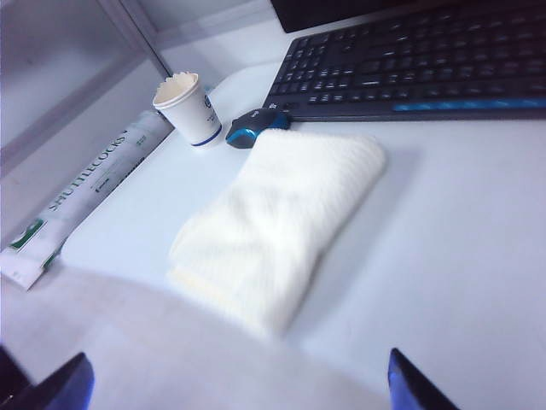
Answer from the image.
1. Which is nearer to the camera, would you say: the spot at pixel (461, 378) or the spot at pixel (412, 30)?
The spot at pixel (461, 378).
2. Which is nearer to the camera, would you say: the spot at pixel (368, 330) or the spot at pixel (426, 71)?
The spot at pixel (368, 330).
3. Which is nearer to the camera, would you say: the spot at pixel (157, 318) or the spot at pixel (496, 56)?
The spot at pixel (496, 56).
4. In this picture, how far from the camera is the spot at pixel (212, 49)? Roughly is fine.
About 0.80 m.
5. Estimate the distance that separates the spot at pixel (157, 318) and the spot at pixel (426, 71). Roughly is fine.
About 0.40 m.
